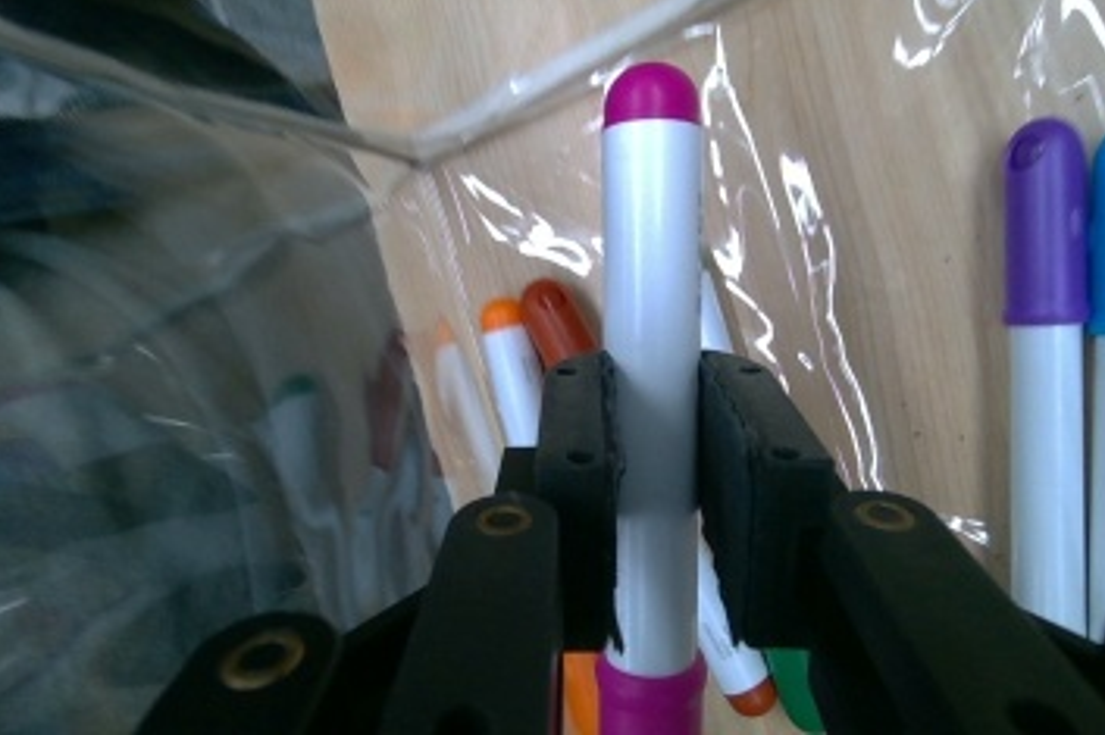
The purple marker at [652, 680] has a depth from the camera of 11 centimetres.
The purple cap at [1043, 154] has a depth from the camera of 15 centimetres.
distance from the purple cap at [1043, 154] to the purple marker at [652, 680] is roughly 14 centimetres
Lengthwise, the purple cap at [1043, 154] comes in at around 5 centimetres.
